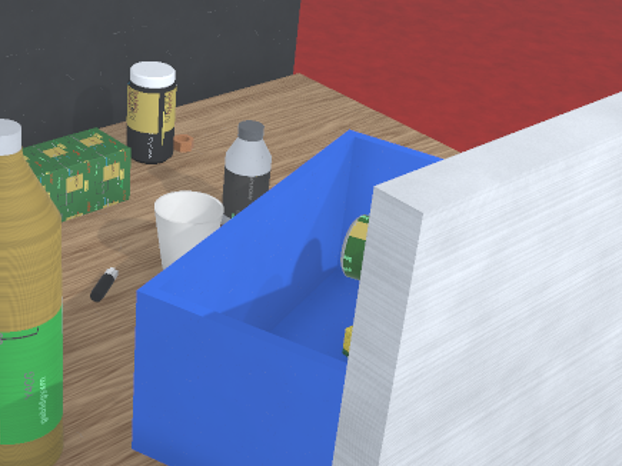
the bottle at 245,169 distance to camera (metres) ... 1.357
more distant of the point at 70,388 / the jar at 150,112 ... jar at 150,112
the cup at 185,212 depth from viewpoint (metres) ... 1.322
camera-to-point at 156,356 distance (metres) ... 0.980
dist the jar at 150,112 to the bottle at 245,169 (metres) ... 0.195
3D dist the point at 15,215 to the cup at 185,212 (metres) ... 0.450
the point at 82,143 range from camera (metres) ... 1.401
